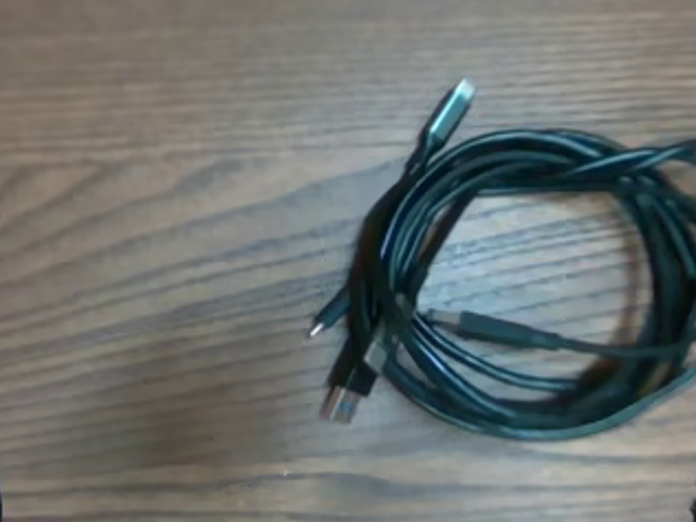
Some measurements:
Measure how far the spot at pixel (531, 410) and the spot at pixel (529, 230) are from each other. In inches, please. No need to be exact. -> 3
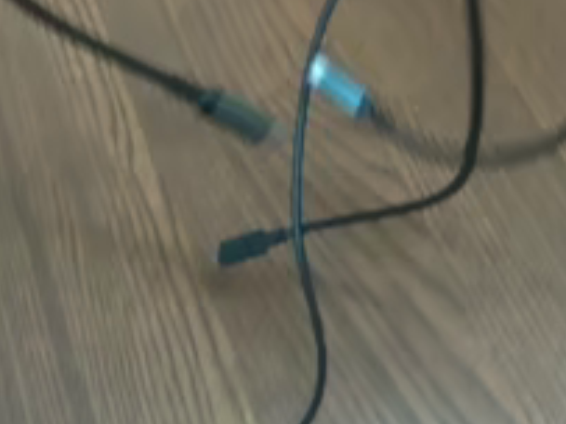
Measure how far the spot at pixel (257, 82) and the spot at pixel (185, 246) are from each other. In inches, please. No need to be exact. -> 5
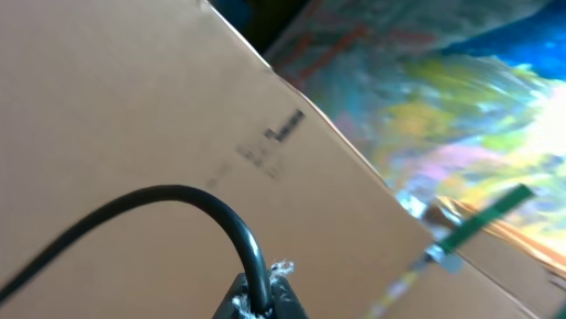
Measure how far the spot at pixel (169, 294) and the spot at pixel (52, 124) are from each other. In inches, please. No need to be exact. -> 15
